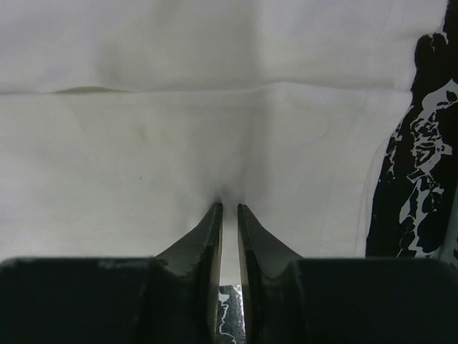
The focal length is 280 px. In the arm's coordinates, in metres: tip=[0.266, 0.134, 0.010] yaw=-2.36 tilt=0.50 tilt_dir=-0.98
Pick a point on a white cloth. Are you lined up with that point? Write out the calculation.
White cloth: pixel (110, 173)
Where the gripper would land: (227, 207)
Offset right in the image ≈ -0.057 m
Offset up in the image ≈ 0.023 m
Image right, in the arm's axes = (cos(yaw), sin(yaw)) = (cos(-2.36), sin(-2.36)) = (-0.710, -0.704)
Image up, in the arm's axes = (-sin(yaw), cos(yaw)) = (0.704, -0.710)
Move = offset right × image right + offset up × image up = -0.057 × (-0.710, -0.704) + 0.023 × (0.704, -0.710) = (0.057, 0.024) m
Goal = tip + move = (0.266, 0.134) + (0.057, 0.024) = (0.323, 0.158) m
Length of the move = √(0.057² + 0.024²) = 0.062 m
Lined up (within 0.02 m)? 0.062 ≥ 0.02, so no
